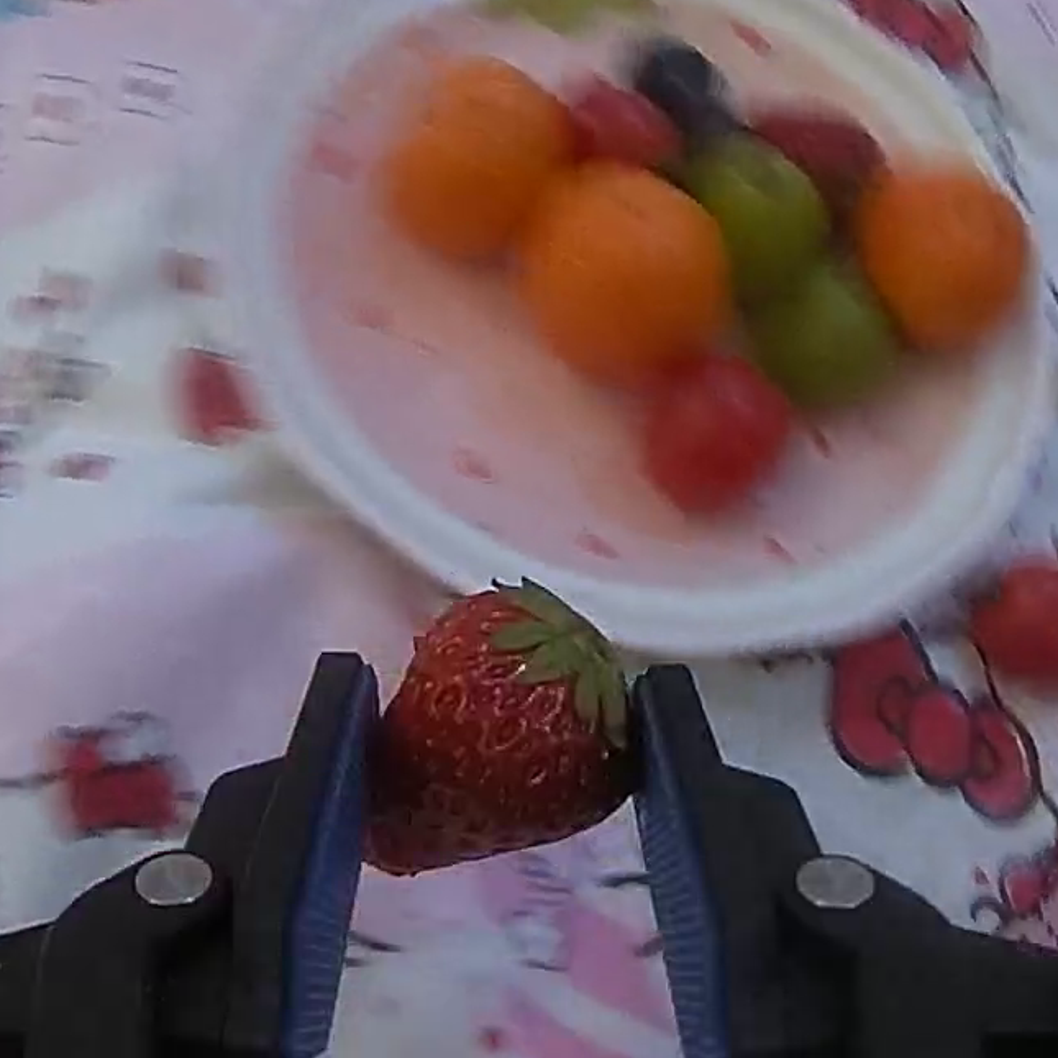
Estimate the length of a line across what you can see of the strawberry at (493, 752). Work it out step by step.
Real size ≈ 2.9 cm
Edges: (457, 599), (516, 849)
Size in pixels = sqrt((516 - 457)^2 + (849 - 599)^2) = 257 px
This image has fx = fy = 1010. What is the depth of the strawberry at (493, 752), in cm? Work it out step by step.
Distance from the camera = focal length * real size / size in pixels = 1010 * 2.9 / 257 = 11.4 cm
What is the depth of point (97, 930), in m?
0.068
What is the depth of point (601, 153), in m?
0.226
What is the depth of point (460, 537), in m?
0.183
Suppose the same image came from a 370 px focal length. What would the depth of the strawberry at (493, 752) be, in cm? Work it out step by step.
Distance from the camera = focal length * real size / size in pixels = 370 * 2.9 / 257 = 4.2 cm
